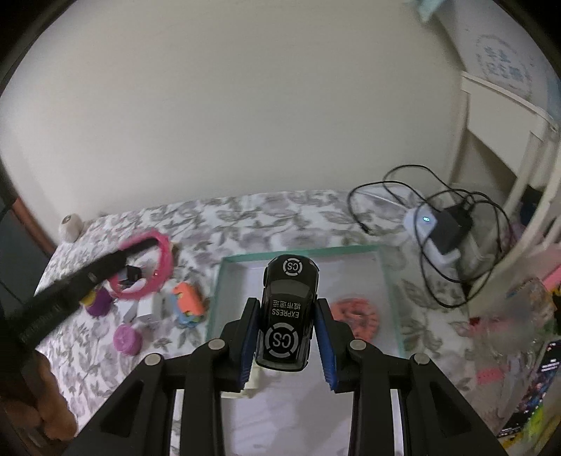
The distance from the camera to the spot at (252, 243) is 14.1 in.
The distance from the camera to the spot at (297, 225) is 14.5 in.
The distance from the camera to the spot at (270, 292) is 4.5 in.
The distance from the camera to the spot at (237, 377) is 2.5 in.
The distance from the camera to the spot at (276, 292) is 4.5 in.
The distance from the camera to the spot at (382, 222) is 13.6 in.
